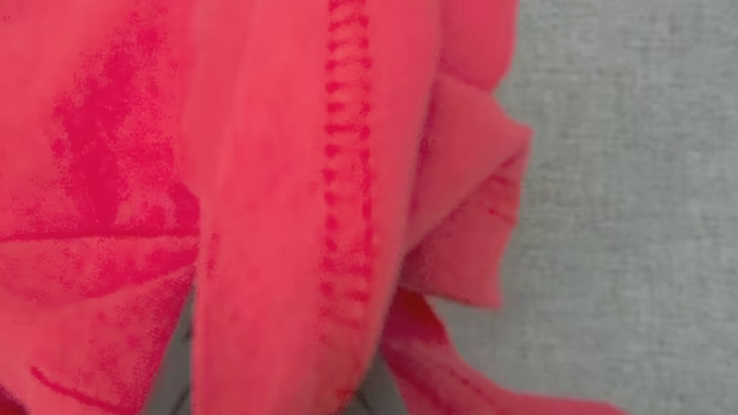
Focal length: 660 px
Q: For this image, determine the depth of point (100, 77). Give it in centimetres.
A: 14.4 cm.
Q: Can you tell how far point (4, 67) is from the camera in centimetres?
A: 14.7 cm.
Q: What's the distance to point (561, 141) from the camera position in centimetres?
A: 16.2 cm.
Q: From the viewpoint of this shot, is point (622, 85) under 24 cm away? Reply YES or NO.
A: YES.
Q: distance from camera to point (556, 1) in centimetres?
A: 16.4 cm.
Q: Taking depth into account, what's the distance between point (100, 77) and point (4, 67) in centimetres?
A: 2.7 cm.
